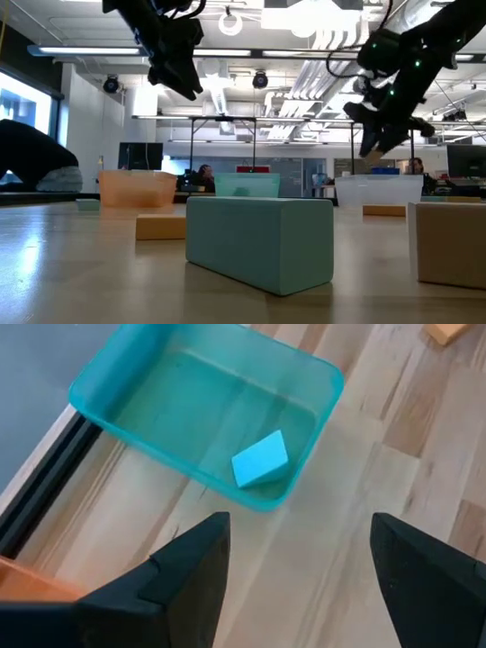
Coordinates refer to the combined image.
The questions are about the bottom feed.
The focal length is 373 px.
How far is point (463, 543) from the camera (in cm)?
31.0
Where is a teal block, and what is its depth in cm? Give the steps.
Position in the image: (260, 460)
Edge pixels: (254, 443), (265, 481)
Size in the image = √((265 − 254)² + (481 − 443)²) = 40 px
Physical size ≈ 3.3 cm
Distance from the camera = focal length × physical size ÷ size in the image = 373 × 3.3 ÷ 40 = 30.8 cm
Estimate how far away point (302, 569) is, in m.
0.301
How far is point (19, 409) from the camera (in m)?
1.245
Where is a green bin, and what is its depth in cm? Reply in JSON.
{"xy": [208, 402], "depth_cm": 34.7}
